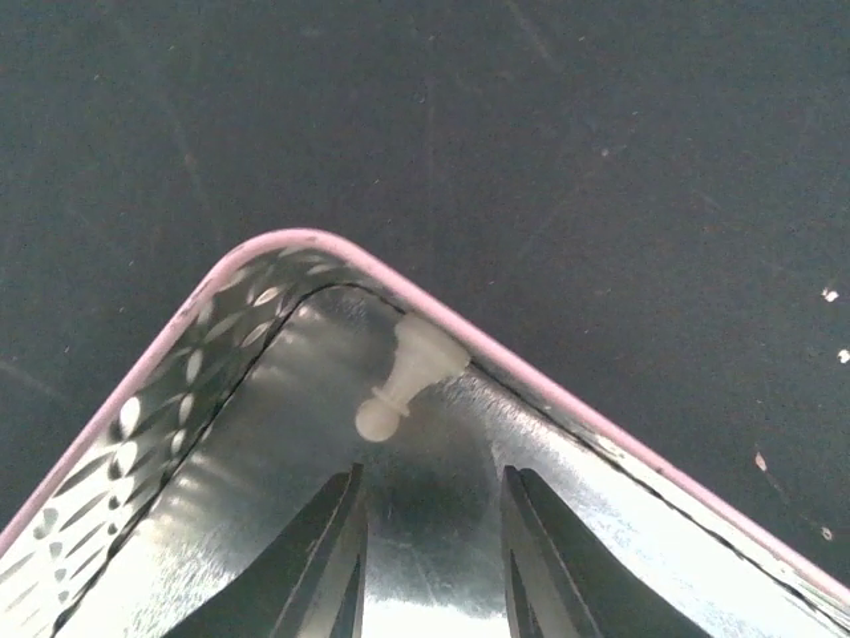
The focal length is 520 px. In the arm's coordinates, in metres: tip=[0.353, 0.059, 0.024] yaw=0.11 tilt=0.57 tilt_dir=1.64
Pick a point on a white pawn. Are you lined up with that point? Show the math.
White pawn: pixel (429, 358)
Where the gripper would land: (432, 487)
Error right in the picture ≈ -0.001 m
Error up in the picture ≈ 0.027 m
Picture right, in the arm's axes = (cos(yaw), sin(yaw)) = (cos(0.11), sin(0.11)) = (0.994, 0.110)
Picture up, in the arm's axes = (-sin(yaw), cos(yaw)) = (-0.110, 0.994)
Move = error right × picture right + error up × picture up = -0.001 × (0.994, 0.110) + 0.027 × (-0.110, 0.994) = (-0.004, 0.027) m
New position = tip + move = (0.353, 0.059) + (-0.004, 0.027) = (0.349, 0.086) m
Distance to move = √((-0.004)² + 0.027²) = 0.027 m
Lined up (within 0.02 m)? 0.027 ≥ 0.02, so no
